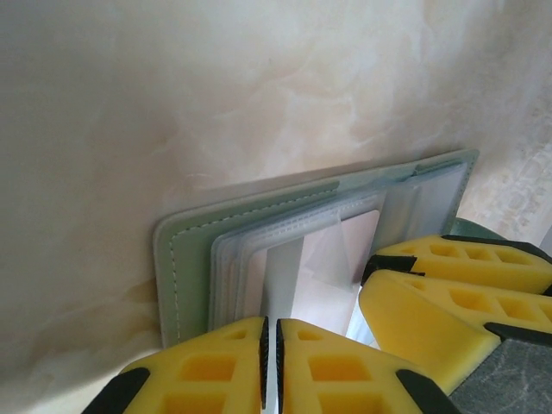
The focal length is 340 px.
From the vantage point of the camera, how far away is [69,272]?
0.216 feet

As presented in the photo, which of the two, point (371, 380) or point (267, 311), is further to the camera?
point (267, 311)

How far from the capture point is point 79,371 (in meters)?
0.08

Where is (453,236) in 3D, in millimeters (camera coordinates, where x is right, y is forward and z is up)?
(76, 140, -11)

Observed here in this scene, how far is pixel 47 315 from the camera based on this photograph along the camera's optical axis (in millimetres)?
67

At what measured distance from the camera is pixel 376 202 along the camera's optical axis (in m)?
0.12

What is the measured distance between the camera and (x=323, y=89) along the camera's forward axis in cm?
8.8

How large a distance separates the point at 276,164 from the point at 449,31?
0.08 metres

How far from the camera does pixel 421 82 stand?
11.5 cm

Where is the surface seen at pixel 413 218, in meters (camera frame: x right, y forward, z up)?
(0.060, 0.141, -0.004)

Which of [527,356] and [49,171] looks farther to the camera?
[527,356]

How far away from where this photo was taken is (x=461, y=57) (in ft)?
0.41

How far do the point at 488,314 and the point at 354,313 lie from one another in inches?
2.18

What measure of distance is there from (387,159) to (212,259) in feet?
0.25

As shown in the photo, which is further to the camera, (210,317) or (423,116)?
(423,116)

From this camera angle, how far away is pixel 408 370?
6.4 centimetres

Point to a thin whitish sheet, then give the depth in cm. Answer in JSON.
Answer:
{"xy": [283, 276], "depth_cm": 9.6}
